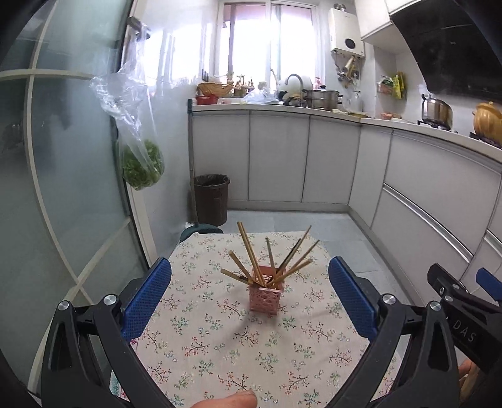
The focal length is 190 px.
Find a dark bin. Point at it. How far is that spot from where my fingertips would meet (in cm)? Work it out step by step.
Where the fingertips would meet: at (250, 255), depth ≈ 13.1 cm
Dark bin: at (211, 187), depth ≈ 113.8 cm
Ahead = object depth - fingertip depth = 113.8 - 13.1 = 100.7 cm
Right of the fingertips ≈ -23.4 cm
Down from the fingertips ≈ -14.0 cm
Straight-line distance = √(ahead² + right² + down²) = √(100.7² + (-23.4)² + (-14.0)²) = 104.3 cm
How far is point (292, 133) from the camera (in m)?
1.242
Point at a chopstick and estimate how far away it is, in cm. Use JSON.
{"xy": [248, 275], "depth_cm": 35.2}
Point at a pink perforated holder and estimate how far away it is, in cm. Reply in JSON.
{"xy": [264, 299], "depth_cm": 40.1}
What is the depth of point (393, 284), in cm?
76.3
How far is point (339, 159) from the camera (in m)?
1.303
